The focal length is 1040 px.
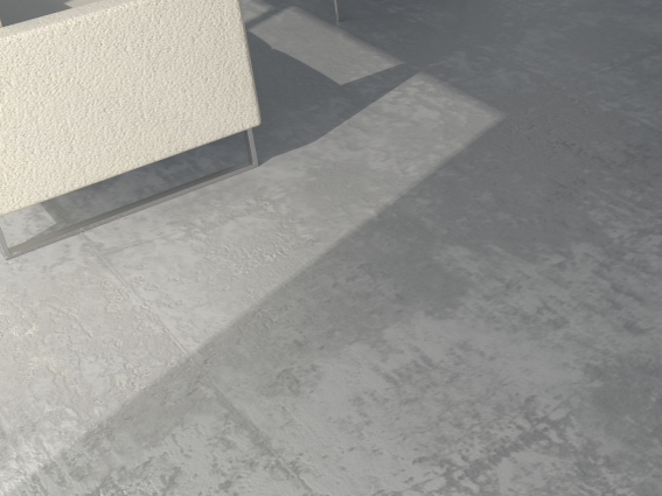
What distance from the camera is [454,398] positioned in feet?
7.14

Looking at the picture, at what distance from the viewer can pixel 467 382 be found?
221 cm

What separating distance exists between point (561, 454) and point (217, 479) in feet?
2.24

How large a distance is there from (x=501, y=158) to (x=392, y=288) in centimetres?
71

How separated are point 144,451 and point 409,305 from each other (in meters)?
0.71

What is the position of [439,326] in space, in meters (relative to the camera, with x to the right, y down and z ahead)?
(0.25, 0.18, 2.39)

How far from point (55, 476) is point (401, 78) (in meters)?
1.97

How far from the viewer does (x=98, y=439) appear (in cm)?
221

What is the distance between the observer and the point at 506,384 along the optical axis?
7.19 ft

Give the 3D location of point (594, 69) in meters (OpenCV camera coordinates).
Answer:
(0.89, -0.60, 3.49)

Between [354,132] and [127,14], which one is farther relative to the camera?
[354,132]

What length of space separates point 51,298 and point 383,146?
109 centimetres

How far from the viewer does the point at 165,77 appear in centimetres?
283

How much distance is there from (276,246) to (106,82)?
1.97ft

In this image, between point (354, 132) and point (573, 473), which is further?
point (354, 132)

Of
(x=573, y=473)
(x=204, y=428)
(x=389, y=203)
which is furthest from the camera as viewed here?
(x=389, y=203)

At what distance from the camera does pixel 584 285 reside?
96.9 inches

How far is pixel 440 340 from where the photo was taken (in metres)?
2.35

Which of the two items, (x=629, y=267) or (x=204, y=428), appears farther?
(x=629, y=267)

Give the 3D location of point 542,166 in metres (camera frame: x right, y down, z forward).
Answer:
(0.61, -0.24, 2.97)

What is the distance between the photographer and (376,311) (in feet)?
8.11

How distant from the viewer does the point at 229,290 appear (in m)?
2.62

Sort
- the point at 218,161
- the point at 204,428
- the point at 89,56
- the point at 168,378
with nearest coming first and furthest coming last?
1. the point at 204,428
2. the point at 168,378
3. the point at 89,56
4. the point at 218,161
